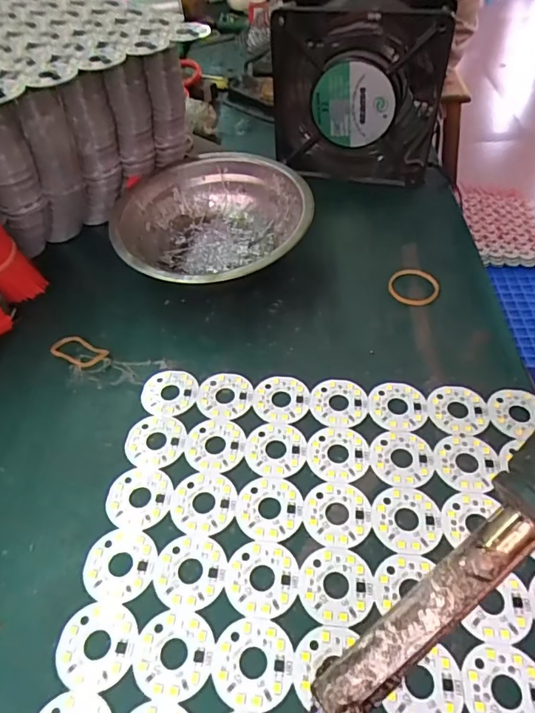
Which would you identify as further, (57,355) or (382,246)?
(382,246)

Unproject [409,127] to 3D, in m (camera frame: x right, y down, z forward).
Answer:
(0.115, -0.186, 0.403)

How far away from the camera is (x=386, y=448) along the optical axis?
0.24 meters

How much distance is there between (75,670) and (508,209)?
3.908ft

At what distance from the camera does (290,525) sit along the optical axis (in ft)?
0.73

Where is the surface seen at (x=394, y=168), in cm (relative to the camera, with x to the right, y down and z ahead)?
(9.9, -14.7, 38.9)

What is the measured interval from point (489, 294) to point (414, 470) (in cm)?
14.1

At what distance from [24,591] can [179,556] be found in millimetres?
66

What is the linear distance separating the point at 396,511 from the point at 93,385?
175 millimetres

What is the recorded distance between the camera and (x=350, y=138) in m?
0.38

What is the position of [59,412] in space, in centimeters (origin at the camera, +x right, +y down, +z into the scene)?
(-11.4, 3.1, 27.2)

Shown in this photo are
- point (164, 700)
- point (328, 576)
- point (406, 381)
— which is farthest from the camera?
point (406, 381)

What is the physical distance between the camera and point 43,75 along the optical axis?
0.880ft

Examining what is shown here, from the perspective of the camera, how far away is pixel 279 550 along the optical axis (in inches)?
8.48

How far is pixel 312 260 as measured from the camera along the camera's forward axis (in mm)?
349

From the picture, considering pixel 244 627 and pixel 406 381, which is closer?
pixel 244 627

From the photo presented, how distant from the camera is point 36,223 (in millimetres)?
344

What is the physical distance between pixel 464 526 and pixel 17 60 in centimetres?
34.3

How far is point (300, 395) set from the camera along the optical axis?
26.8 cm

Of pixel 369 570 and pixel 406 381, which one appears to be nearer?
pixel 369 570

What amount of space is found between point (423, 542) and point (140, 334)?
0.20 metres

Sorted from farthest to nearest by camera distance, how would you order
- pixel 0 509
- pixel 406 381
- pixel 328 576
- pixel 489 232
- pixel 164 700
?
pixel 489 232 > pixel 406 381 > pixel 0 509 > pixel 328 576 > pixel 164 700

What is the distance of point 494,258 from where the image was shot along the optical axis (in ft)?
3.37
